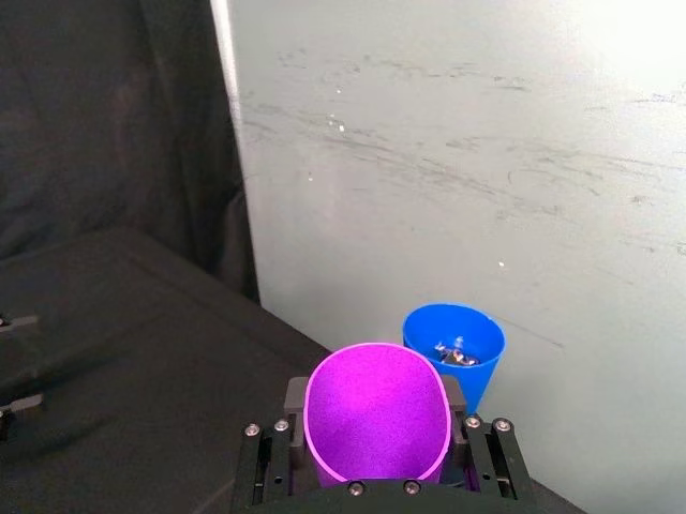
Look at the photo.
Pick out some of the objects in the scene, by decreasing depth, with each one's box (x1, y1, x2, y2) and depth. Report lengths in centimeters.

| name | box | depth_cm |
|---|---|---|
| blue plastic cup | [403, 304, 506, 413] | 29.2 |
| shiny metal piece | [348, 482, 364, 497] | 9.0 |
| shiny metal piece | [404, 481, 421, 496] | 8.9 |

